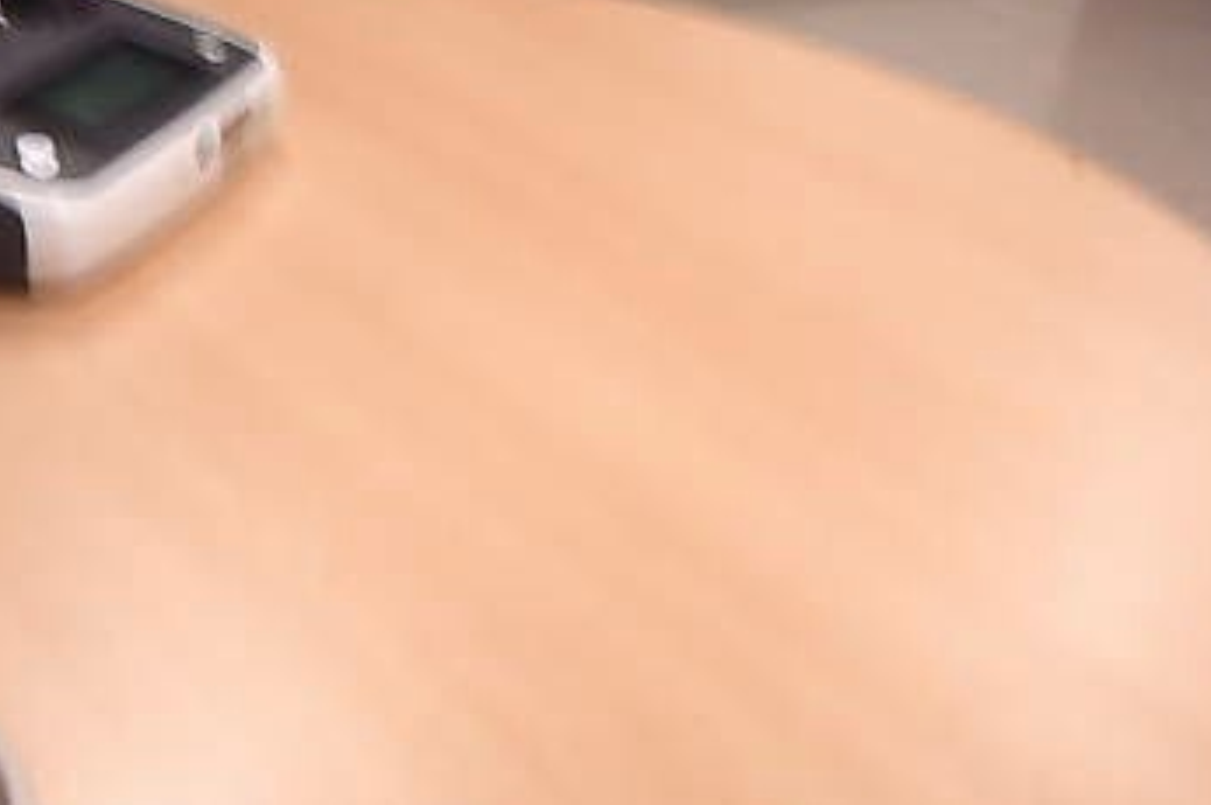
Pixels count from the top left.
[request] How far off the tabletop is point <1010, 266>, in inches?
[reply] 0.0 inches
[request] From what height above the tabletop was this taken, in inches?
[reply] 10.9 inches
